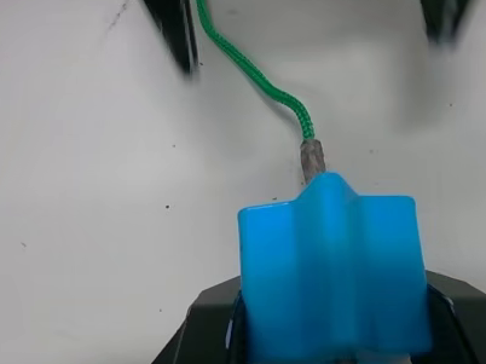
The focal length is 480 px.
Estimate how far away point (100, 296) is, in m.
0.102
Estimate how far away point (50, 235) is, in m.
0.106
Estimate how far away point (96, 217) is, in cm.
10.7
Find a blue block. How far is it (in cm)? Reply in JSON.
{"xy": [333, 283], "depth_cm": 7.3}
